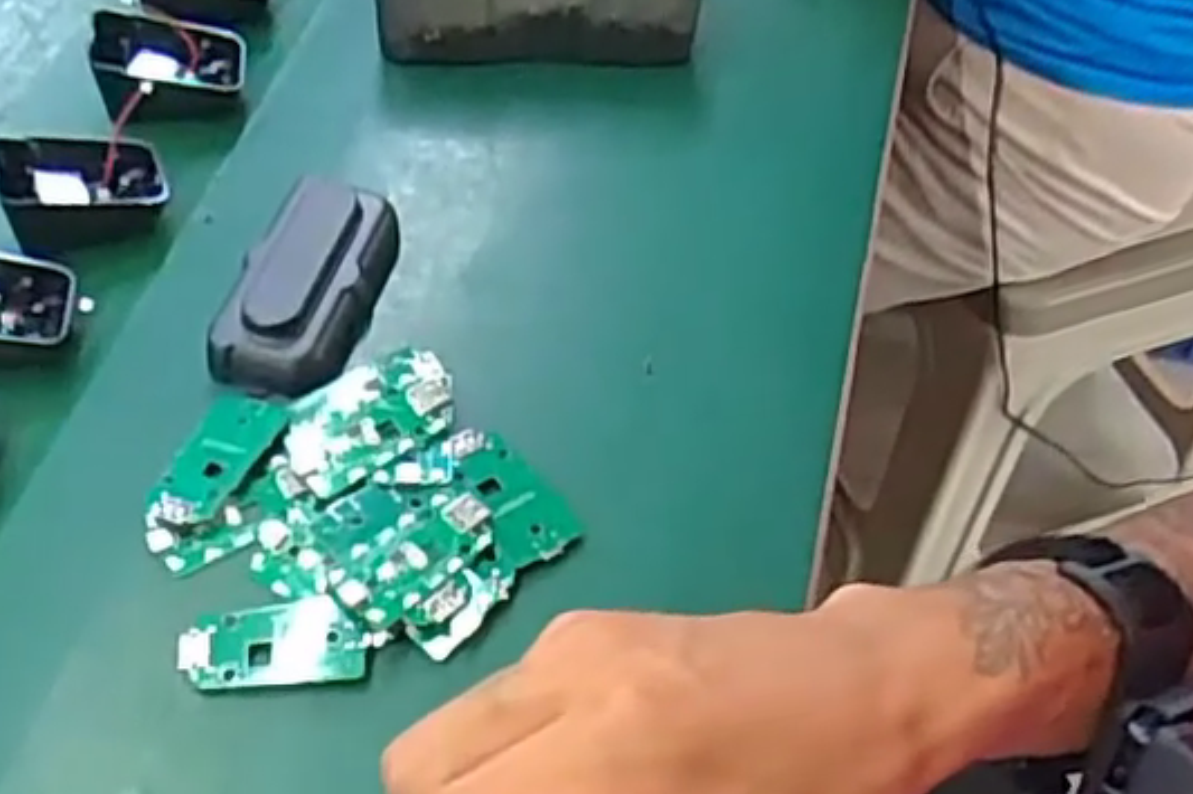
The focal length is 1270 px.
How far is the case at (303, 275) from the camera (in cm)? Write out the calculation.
Edge pixels: (363, 189), (252, 393)
True span ≈ 9.7 cm
Apparent span = √((363 - 252)² + (393 - 189)²) = 232 px
Depth = focal length · true span / apparent span = 1270 · 9.7 / 232 = 53.1 cm
